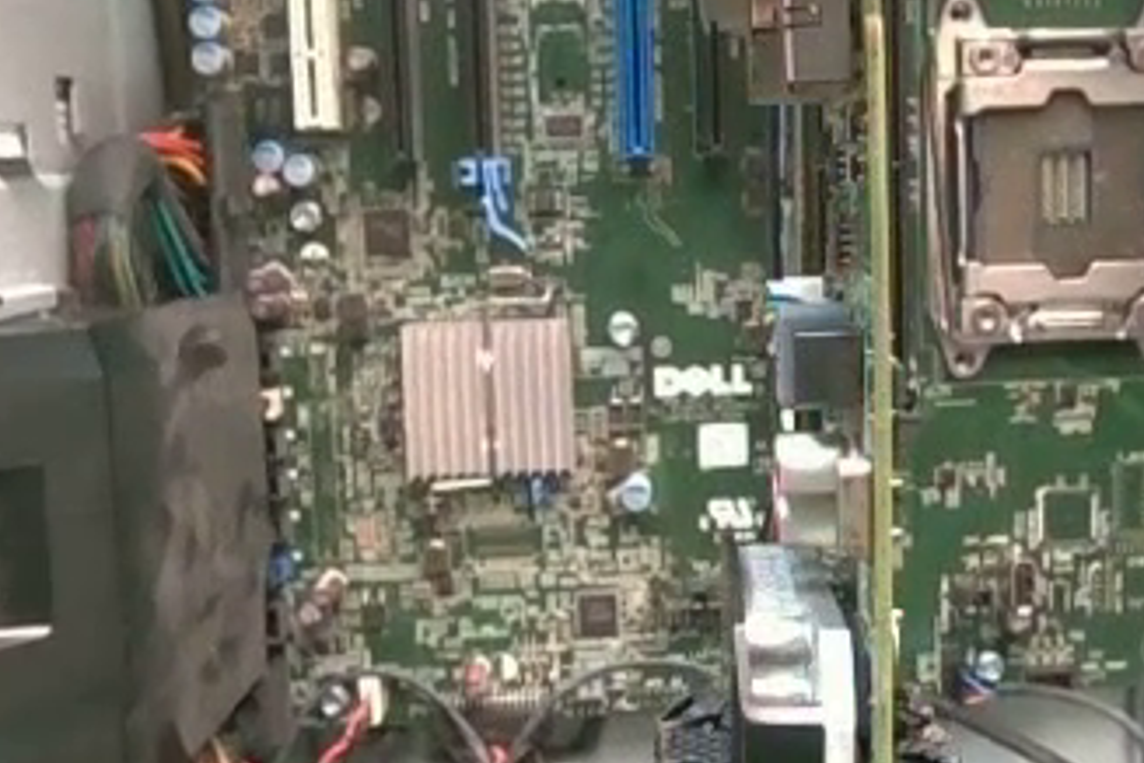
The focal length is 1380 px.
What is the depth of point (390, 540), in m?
0.373
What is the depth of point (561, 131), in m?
0.363
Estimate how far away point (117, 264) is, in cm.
29.1
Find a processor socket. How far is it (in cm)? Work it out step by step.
Location: (1061, 138)
Opposite edges: (1061, 34), (1066, 342)
Apparent size = √((1066 - 1061)² + (342 - 34)²) = 308 px
True size ≈ 8.3 cm
Depth = focal length × true size / apparent size = 1380 × 8.3 / 308 = 37.2 cm
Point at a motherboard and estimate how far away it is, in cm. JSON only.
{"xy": [554, 274], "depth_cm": 36.9}
